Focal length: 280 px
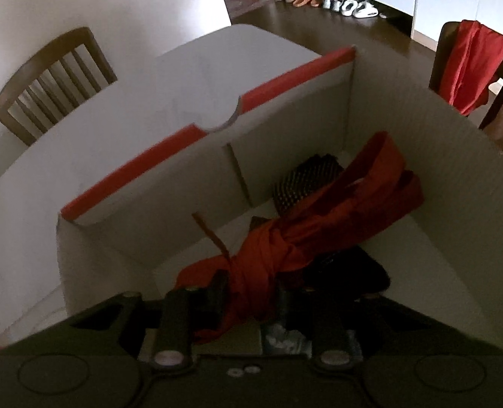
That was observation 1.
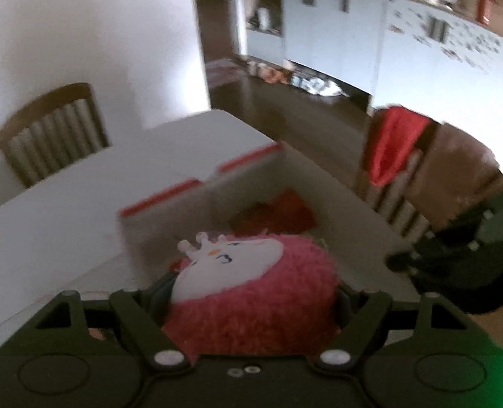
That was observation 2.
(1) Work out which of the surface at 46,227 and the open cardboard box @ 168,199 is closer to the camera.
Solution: the open cardboard box @ 168,199
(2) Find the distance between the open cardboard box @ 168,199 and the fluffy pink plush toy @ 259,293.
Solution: 19.3 centimetres
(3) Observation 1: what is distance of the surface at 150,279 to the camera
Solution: 20.2 centimetres
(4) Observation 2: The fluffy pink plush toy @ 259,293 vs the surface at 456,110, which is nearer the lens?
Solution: the fluffy pink plush toy @ 259,293
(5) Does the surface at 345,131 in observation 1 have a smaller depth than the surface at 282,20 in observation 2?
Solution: yes
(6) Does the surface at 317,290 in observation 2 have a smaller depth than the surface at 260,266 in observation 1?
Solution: yes
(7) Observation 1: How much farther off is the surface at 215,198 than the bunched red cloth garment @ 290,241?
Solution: 3.6 centimetres
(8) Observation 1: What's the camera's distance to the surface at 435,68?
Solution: 39.0 centimetres
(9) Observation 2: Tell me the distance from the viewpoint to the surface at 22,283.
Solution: 31.7 centimetres
